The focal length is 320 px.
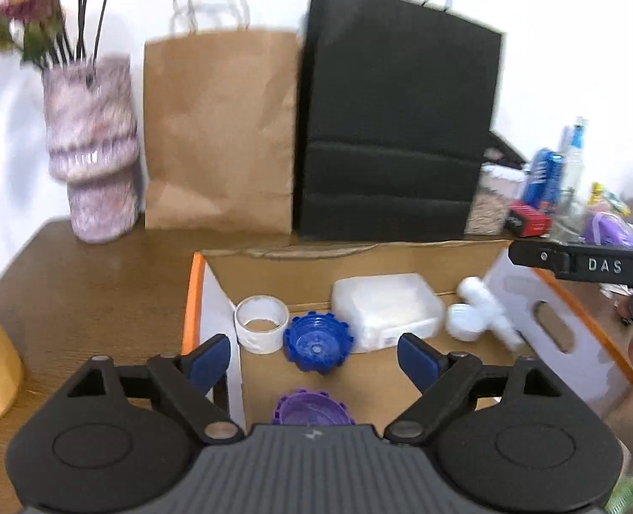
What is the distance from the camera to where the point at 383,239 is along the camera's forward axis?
1.422ft

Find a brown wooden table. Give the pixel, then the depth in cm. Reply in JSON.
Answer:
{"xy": [105, 283], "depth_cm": 29.5}

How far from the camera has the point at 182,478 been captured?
4.2 centimetres

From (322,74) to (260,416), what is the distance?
33.4 cm

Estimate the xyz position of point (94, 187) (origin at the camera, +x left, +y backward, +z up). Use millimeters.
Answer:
(280, -320, 89)

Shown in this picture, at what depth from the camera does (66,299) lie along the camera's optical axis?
0.264m

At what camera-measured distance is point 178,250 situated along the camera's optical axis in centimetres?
36.0

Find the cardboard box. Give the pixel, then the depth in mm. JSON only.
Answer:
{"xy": [359, 384], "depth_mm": 232}

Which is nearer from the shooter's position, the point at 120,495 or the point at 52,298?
the point at 120,495

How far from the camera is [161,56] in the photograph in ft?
1.018

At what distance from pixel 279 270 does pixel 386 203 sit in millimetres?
201

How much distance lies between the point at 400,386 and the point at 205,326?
0.513 ft

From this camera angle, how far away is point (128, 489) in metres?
0.036

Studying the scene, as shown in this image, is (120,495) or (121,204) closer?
(120,495)

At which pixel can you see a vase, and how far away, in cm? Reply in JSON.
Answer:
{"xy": [92, 147], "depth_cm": 28.6}

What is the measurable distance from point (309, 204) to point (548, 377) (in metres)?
0.343

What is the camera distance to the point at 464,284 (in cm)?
31.7

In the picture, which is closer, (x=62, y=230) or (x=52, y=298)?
(x=52, y=298)

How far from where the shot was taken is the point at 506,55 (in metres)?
0.399

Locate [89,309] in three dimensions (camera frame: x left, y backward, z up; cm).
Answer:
(23.2, -25.9, -5.3)
